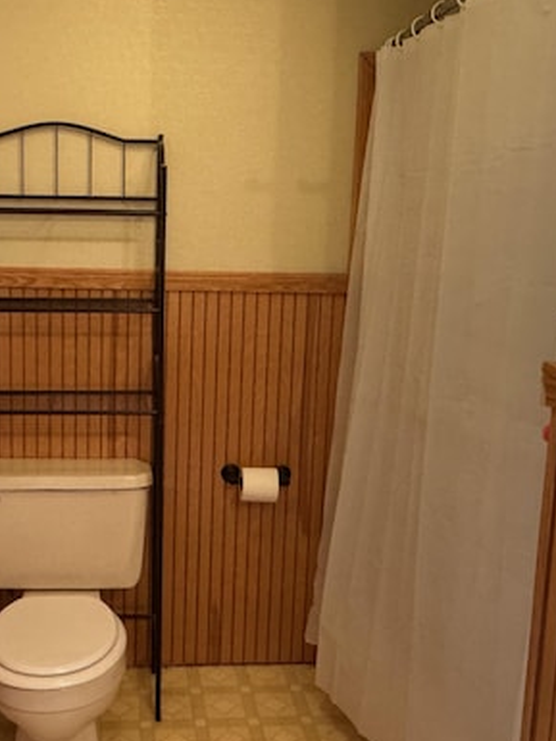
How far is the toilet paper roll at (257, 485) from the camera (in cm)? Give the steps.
Edge pixels: (240, 485), (280, 485)
Actual size ≈ 11.8 cm
Size in pixels = 280 - 240 = 40 px
Focal length ≈ 780 px
Distance = focal length * actual size / size in pixels = 780 * 11.8 / 40 = 230.1 cm
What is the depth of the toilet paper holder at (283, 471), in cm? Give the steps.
Edge pixels: (219, 473), (291, 477)
Actual size ≈ 21.6 cm
Size in pixels = sqrt((291 - 219)^2 + (477 - 473)^2) = 72 px
Distance = focal length * actual size / size in pixels = 780 * 21.6 / 72 = 234.0 cm
